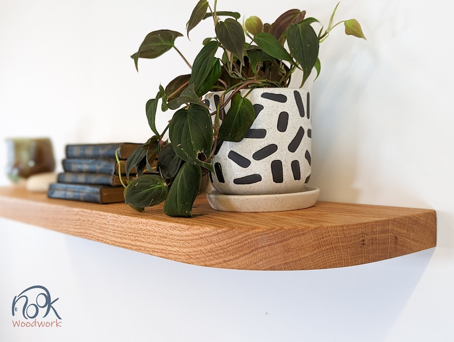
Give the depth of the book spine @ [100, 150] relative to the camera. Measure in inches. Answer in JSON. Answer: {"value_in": 41.6}
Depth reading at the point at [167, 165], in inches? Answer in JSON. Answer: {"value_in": 33.7}
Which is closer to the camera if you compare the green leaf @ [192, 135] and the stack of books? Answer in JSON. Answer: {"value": "green leaf"}
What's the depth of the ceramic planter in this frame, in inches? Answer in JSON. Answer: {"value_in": 33.0}
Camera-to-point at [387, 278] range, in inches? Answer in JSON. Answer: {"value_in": 34.7}
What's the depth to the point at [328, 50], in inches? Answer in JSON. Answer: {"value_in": 36.7}
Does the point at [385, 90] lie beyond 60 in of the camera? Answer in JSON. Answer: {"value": false}
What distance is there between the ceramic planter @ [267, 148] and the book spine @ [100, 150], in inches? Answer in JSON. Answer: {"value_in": 12.9}
